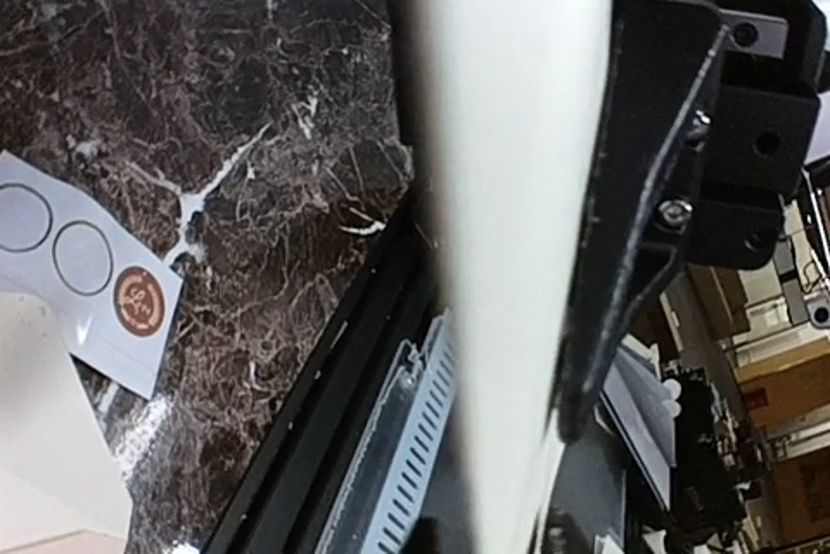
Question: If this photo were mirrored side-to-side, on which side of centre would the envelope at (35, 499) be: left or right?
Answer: Right.

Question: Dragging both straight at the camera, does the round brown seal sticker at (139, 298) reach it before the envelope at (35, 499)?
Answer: No.

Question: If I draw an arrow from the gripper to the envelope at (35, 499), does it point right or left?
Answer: Left.

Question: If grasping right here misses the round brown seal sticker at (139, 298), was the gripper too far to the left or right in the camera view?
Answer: Right.

